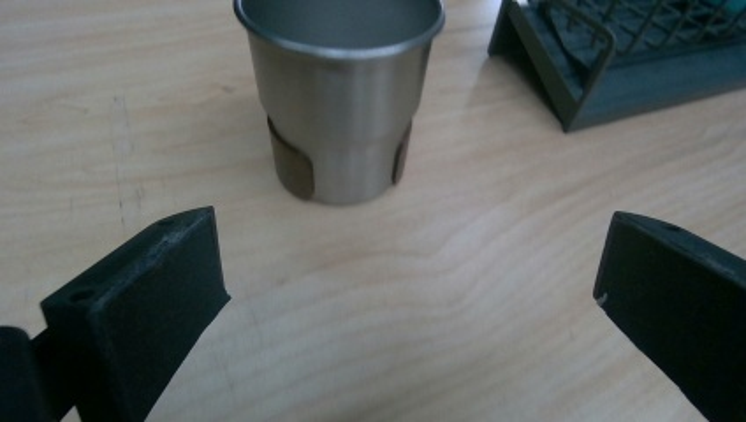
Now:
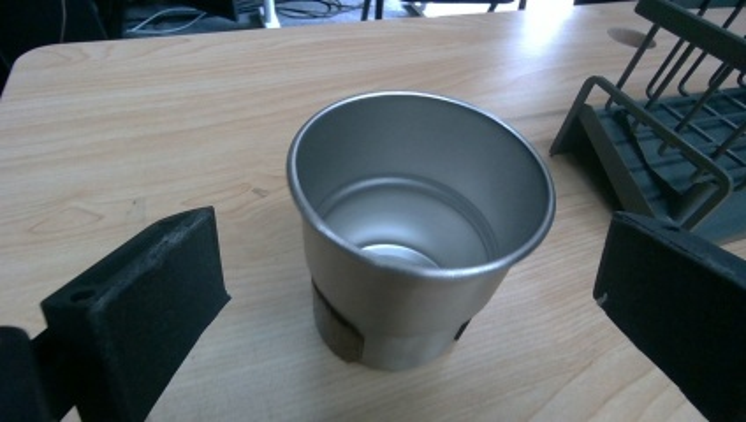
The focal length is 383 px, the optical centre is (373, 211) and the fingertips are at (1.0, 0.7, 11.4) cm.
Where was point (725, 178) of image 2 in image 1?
[610, 36]
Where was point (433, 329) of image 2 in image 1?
[367, 140]
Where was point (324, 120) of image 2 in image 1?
out of view
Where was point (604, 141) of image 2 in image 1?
[528, 30]
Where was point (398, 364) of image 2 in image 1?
[346, 195]
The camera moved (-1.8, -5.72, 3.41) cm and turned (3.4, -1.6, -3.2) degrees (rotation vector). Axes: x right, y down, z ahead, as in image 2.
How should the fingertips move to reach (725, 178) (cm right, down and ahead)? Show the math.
Match in image 1: (610, 36)
Lens distortion: small
With the camera's turn undone = (610, 36) rotated by (-3.4, 1.6, 3.2) degrees = (628, 73)
Parallax in y = 73 − 178 = -105 px
Pixels from centre = 73 − 211 = -138 px
Depth = (focal length × move down − pixels from centre × move ahead) / parallax = (383 × (-5.72) − (-138) × 3.41) / (-105) = (-2190.76 − (-470.58)) / (-105) = -1720.18 / (-105) = 16.4 cm
Right of the camera ≈ 15.3 cm
Down from the camera ≈ -1.4 cm
Offset = (right, down, depth) − fingertips = (15.3, -1.4, 16.4) − (1.0, 0.7, 11.4) = (14.3, -2.1, 5.0) cm
Between the fingers? no
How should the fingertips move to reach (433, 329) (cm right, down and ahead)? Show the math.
Match in image 1: (367, 140)
Lens distortion: small
With the camera's turn undone = (367, 140) rotated by (-3.4, 1.6, 3.2) degrees = (381, 163)
Parallax in y = 163 − 329 = -166 px
Pixels from centre = 163 − 211 = -48 px
Depth = (focal length × move down − pixels from centre × move ahead) / parallax = (383 × (-5.72) − (-48) × 3.41) / (-166) = (-2190.76 − (-163.68)) / (-166) = -2027.08 / (-166) = 12.2 cm
Right of the camera = (x − centre x) × depth / focal length = (433 − 373) × 12.2 / 383 = 1.9 cm
Down from the camera = (y − centre y) × depth / focal length = (329 − 211) × 12.2 / 383 = 3.8 cm
Offset = (right, down, depth) − fingertips = (1.9, 3.8, 12.2) − (1.0, 0.7, 11.4) = (0.9, 3.1, 0.8) cm
Between the fingers? no
